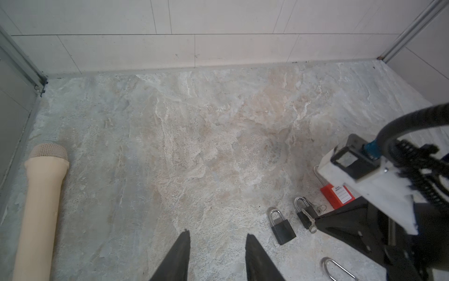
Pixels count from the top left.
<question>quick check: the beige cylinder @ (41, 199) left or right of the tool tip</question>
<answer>left</answer>
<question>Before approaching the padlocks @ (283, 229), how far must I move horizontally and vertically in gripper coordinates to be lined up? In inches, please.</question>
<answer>Aligning the claw with the padlocks @ (283, 229) in the gripper frame takes 4.5 in to the right and 5.7 in down.</answer>
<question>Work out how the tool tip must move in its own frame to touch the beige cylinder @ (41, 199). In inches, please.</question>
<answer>Move the gripper 9.9 in to the left, 2.9 in down and 4.5 in forward.</answer>
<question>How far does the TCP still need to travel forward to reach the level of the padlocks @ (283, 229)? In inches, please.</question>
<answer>About 4.6 in, forward only.</answer>
